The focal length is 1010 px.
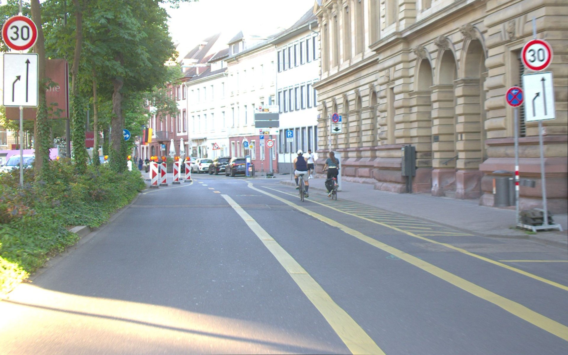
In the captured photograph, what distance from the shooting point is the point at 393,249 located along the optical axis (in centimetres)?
1618

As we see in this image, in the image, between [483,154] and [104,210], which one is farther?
[483,154]

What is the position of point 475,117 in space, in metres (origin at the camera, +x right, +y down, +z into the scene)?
(5.74, -1.65, 30.10)

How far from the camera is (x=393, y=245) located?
16849 mm

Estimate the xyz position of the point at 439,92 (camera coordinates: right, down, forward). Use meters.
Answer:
(5.54, -2.83, 35.66)

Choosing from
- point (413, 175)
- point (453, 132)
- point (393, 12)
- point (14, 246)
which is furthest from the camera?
point (393, 12)

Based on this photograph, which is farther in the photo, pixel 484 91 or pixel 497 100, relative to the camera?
pixel 484 91

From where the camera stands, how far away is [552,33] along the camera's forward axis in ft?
75.6

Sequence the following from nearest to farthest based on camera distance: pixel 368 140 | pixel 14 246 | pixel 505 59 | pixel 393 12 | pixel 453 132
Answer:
pixel 14 246 < pixel 505 59 < pixel 453 132 < pixel 393 12 < pixel 368 140

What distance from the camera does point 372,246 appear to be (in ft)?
55.1

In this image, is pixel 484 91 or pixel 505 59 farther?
pixel 484 91

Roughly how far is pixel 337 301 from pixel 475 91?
20516 mm

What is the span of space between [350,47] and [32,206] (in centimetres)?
4047

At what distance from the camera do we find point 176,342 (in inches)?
322

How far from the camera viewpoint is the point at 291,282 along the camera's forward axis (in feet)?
38.9

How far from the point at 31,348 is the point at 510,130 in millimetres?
19865

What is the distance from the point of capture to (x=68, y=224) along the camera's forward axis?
15.4 m

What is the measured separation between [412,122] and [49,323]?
28718 mm

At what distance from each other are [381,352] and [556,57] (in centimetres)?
1235

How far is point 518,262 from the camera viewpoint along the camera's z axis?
14.6 metres

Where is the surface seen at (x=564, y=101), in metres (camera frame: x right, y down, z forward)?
(6.37, -1.62, 22.89)

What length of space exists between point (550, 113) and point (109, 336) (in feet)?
41.3

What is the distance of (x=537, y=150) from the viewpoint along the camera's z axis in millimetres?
24004
